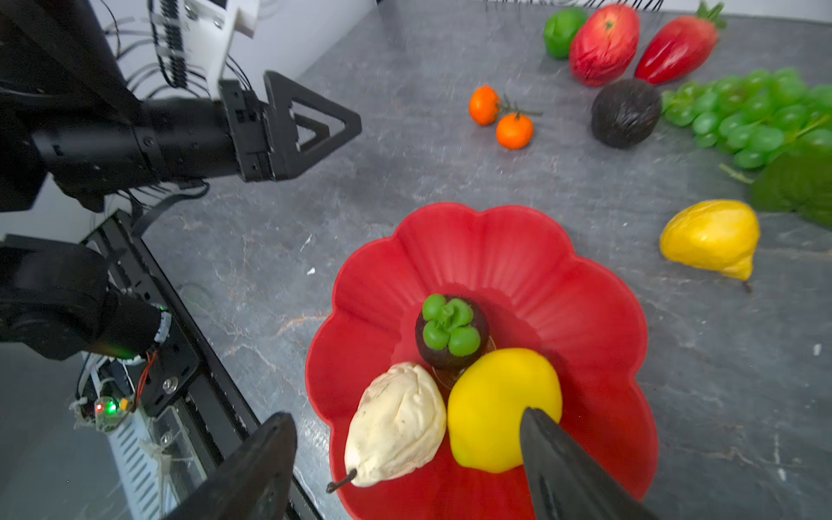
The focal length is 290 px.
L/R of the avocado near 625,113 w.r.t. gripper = right
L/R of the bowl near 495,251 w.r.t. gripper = right
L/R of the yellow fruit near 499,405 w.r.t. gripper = right
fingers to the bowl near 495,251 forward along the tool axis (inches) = 8
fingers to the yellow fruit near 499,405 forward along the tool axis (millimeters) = 65
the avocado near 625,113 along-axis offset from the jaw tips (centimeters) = 25
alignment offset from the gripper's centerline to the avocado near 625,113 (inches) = right by 9 / up by 3
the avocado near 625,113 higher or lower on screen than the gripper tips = higher
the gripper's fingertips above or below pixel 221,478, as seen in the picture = above
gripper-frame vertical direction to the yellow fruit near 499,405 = down
